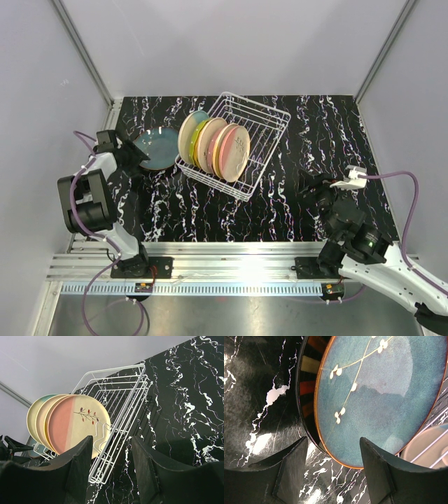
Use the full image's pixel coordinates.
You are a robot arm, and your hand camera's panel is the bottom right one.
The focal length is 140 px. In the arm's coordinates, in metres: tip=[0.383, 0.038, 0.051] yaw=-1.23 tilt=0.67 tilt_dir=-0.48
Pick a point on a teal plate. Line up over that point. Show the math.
Teal plate: at (378, 395)
Spot straight below the gripper: (332, 436)
Error right in the picture ≈ 0.077 m
Error up in the picture ≈ 0.035 m
Picture right, in the arm's axes = (cos(yaw), sin(yaw)) = (cos(-1.23), sin(-1.23)) = (0.334, -0.942)
Picture up, in the arm's axes = (-sin(yaw), cos(yaw)) = (0.942, 0.334)
Move = error right × picture right + error up × picture up = 0.077 × (0.334, -0.942) + 0.035 × (0.942, 0.334) = (0.059, -0.061) m
Target = tip + move = (0.383, 0.038) + (0.059, -0.061) = (0.442, -0.023) m
Distance to move = √(0.059² + (-0.061)²) = 0.085 m
Lined up before moving (within 0.02 m)? 0.085 ≥ 0.02, so no
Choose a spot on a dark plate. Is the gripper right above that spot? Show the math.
Dark plate: at (307, 388)
Spot straight below the gripper: (332, 436)
Error right in the picture ≈ -0.022 m
Error up in the picture ≈ 0.055 m
Picture right, in the arm's axes = (cos(yaw), sin(yaw)) = (cos(-1.23), sin(-1.23)) = (0.334, -0.942)
Picture up, in the arm's axes = (-sin(yaw), cos(yaw)) = (0.942, 0.334)
Move = error right × picture right + error up × picture up = -0.022 × (0.334, -0.942) + 0.055 × (0.942, 0.334) = (0.044, 0.039) m
Target = tip + move = (0.383, 0.038) + (0.044, 0.039) = (0.427, 0.077) m
Distance to move = √(0.044² + 0.039²) = 0.059 m
Lined up (within 0.02 m)? 0.059 ≥ 0.02, so no
